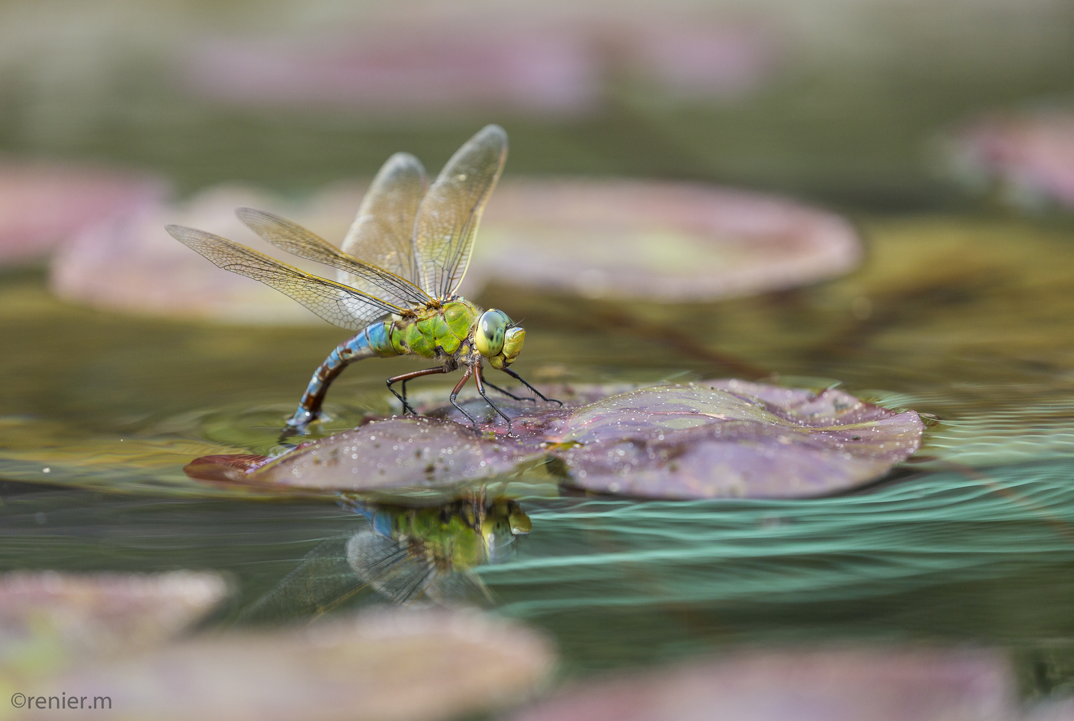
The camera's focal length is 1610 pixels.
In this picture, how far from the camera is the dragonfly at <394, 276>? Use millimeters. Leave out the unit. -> 271
